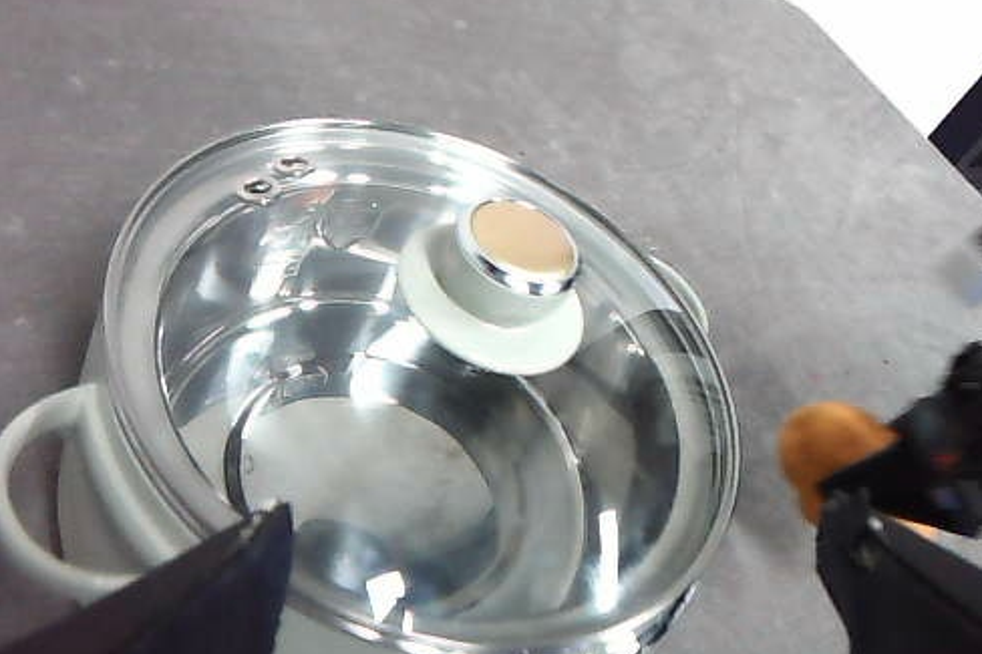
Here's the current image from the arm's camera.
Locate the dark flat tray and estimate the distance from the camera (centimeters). No dark flat tray in view
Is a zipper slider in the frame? No
